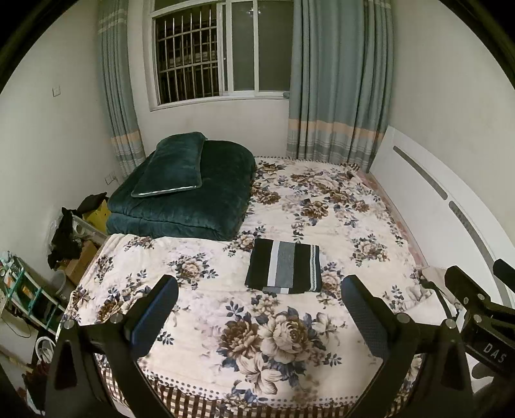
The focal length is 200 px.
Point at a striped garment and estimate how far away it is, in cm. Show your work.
Location: (281, 267)
Endpoints: (250, 263), (320, 272)
Size in pixels = √((320 - 250)² + (272 - 263)²) = 71 px
Real size ≈ 27.9 cm
Distance = focal length × real size / size in pixels = 200 × 27.9 / 71 = 78.6 cm
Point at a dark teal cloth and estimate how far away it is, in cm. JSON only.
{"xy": [211, 211], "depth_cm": 85.9}
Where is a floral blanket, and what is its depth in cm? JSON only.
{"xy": [233, 349], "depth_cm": 53.2}
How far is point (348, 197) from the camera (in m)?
1.107
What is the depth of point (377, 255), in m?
0.792
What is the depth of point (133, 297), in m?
0.641
